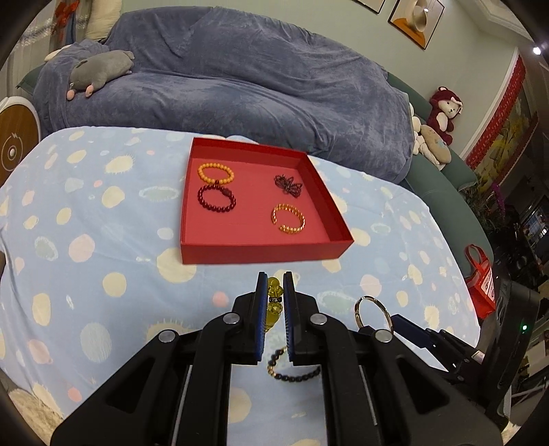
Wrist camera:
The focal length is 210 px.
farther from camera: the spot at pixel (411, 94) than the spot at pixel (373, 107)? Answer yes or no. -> yes
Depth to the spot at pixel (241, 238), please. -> 30.2 centimetres
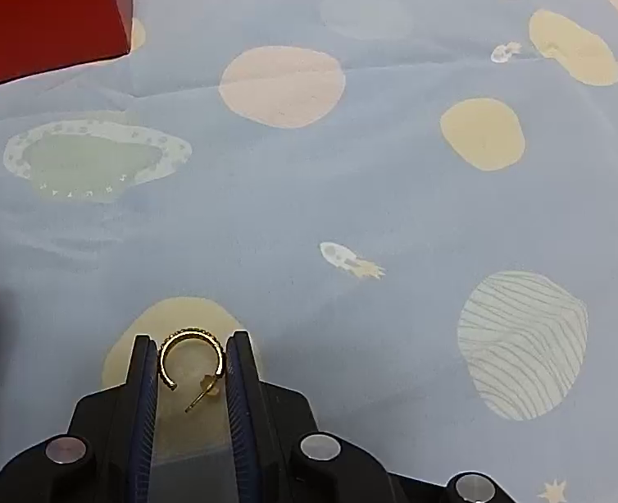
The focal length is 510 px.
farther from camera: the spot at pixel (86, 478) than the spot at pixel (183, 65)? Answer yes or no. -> no
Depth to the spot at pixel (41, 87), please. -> 18.2 centimetres
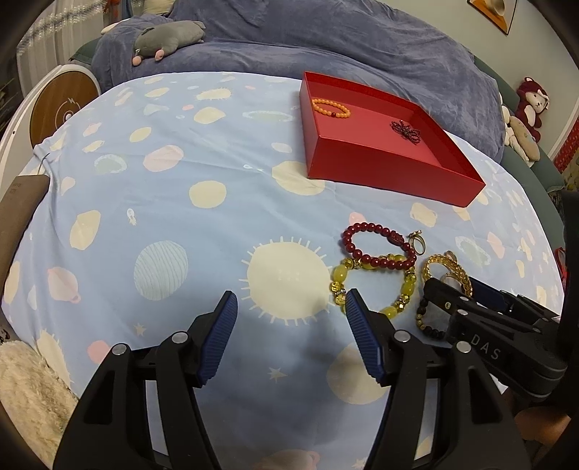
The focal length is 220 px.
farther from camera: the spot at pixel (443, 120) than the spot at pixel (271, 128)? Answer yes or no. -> yes
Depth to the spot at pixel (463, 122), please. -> 74.0 centimetres
